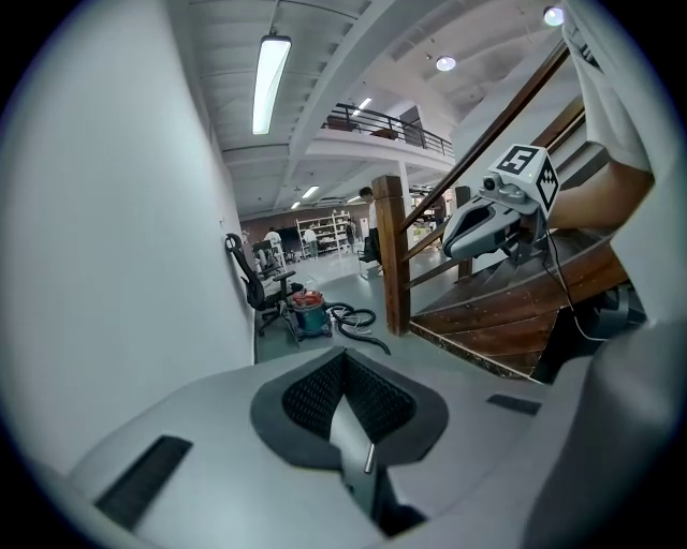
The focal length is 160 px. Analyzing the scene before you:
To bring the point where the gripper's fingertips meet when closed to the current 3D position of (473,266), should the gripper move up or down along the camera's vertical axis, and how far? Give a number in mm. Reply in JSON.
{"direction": "up", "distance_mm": 125}

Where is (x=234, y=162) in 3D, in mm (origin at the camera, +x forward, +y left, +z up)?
(2095, 1809, 1822)

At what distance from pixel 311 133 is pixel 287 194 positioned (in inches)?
114.85

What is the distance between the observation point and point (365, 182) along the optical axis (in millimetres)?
4894

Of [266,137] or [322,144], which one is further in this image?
[322,144]

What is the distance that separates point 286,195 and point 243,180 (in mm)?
1370

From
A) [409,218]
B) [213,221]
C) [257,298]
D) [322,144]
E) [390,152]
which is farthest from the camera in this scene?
[390,152]

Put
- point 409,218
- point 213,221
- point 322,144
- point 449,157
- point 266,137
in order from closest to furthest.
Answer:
point 409,218 < point 213,221 < point 266,137 < point 322,144 < point 449,157

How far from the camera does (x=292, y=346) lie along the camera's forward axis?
1.479 metres

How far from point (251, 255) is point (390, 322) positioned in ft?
8.005

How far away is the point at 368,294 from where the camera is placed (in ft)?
7.946

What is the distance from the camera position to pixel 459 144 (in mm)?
1504

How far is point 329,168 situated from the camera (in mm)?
3994

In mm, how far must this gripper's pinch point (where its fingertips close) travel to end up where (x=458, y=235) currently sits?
187

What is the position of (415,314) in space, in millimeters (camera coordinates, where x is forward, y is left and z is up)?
(1357, -652, -389)

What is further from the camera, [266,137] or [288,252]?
[288,252]

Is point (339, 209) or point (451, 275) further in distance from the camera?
point (339, 209)

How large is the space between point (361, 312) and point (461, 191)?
199.4cm

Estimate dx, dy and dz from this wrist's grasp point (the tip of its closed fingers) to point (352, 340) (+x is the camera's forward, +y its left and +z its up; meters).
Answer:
(1.345, -0.080, -0.598)

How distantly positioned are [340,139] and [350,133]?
0.998ft

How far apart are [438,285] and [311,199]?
4.328m

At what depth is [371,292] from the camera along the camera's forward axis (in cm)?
247.2

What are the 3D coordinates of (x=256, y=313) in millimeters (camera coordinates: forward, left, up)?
(2208, 1300, -631)

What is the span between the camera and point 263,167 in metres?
3.137

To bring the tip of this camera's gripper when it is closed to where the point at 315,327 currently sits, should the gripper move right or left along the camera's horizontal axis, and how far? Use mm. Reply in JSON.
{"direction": "left", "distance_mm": 289}

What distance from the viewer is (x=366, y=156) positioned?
117.76 inches

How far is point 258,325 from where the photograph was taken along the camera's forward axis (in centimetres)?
189.3
